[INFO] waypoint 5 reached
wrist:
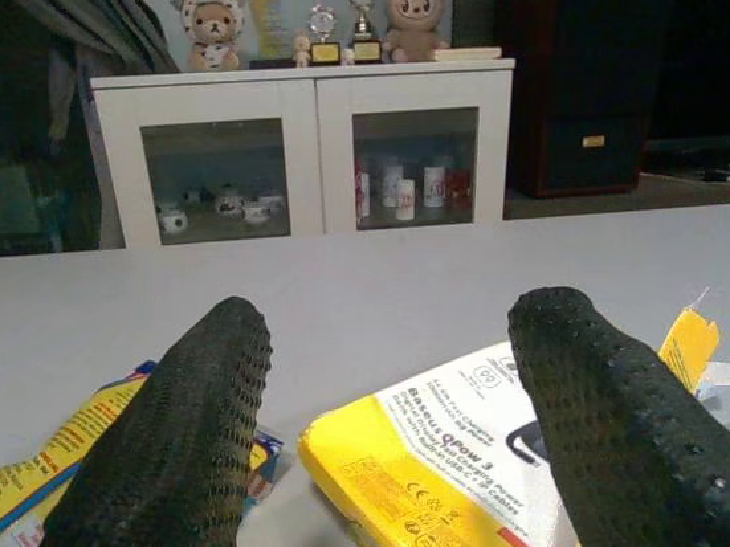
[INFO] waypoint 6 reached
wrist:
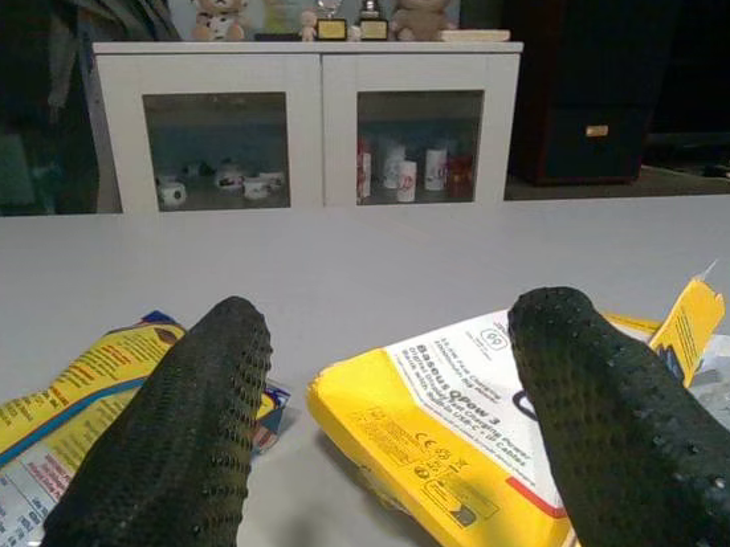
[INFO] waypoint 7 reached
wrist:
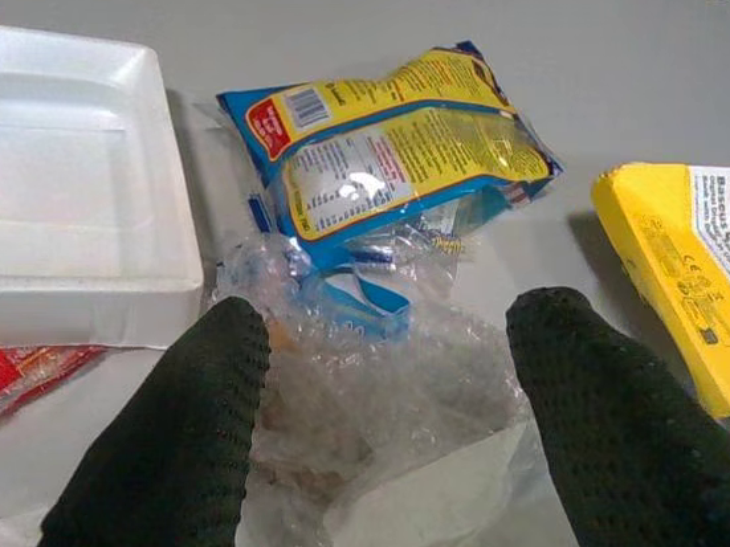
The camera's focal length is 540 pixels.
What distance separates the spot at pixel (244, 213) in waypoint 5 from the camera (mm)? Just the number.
1070
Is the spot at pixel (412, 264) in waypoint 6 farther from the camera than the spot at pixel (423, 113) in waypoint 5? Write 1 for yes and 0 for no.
0
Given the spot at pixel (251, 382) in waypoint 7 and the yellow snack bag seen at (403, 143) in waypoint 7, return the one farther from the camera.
yellow snack bag seen at (403, 143) in waypoint 7
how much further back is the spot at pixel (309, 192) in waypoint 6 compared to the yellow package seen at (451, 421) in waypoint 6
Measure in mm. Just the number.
797
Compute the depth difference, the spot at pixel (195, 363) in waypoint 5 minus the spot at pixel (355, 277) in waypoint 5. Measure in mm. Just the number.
-414
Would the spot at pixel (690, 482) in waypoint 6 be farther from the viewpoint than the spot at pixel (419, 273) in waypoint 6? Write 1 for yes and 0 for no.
0
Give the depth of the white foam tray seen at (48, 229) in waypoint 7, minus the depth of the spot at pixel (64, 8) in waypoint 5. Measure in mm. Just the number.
-904
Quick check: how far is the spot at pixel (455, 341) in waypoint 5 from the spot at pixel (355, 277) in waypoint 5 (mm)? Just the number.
146
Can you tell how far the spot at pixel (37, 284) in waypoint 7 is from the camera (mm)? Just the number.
143
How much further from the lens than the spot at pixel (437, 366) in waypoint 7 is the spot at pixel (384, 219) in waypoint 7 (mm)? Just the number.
52
